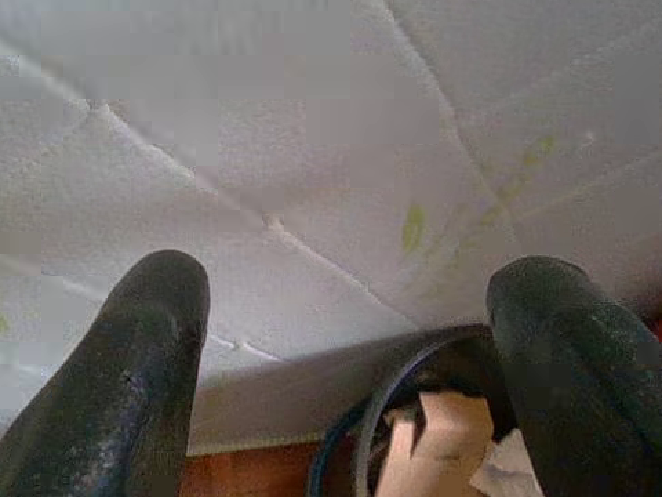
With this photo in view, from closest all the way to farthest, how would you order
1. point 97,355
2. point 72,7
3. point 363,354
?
point 97,355 → point 72,7 → point 363,354

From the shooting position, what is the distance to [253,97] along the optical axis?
218 millimetres

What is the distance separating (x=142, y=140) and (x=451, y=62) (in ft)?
0.418

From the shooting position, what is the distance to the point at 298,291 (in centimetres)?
36.3

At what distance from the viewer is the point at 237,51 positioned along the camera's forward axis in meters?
0.199

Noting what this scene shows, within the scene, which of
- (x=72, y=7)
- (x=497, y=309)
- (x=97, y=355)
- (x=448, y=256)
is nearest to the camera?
(x=97, y=355)

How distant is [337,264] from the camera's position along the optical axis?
0.344 m

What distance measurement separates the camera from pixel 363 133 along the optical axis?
25.0 centimetres

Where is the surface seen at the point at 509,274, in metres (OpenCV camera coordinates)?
(0.031, 0.004, 0.100)

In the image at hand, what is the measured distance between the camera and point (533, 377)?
87mm

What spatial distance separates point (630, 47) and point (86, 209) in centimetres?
24.8

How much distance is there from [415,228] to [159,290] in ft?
0.847

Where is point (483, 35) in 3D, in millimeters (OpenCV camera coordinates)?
(59, -82, 219)

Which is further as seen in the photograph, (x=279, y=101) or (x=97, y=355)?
(x=279, y=101)

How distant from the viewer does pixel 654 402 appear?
0.064 meters

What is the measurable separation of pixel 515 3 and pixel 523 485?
47.0 centimetres

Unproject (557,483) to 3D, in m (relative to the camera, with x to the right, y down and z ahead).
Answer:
(0.032, 0.034, 0.081)

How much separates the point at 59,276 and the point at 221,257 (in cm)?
8.6

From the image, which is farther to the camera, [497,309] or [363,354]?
[363,354]

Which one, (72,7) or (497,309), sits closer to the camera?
(497,309)

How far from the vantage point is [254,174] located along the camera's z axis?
0.256 metres

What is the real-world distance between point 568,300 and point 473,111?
0.187 metres

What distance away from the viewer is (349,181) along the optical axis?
0.909ft
